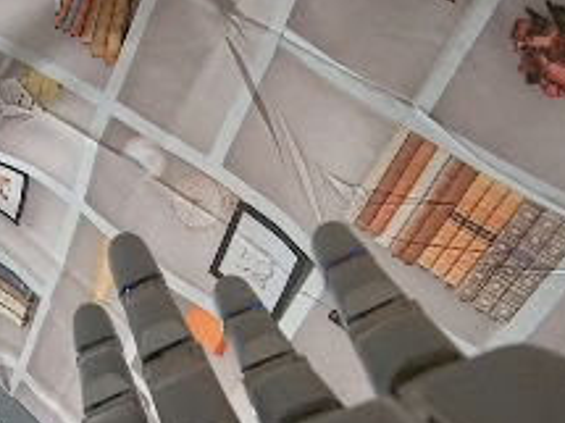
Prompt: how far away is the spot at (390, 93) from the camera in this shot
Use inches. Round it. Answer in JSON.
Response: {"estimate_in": 25}

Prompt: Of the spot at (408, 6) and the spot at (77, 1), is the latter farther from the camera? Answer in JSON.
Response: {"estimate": true}

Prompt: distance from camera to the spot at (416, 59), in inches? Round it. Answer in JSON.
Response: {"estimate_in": 25}

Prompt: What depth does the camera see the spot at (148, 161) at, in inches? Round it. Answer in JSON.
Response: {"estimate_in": 28}

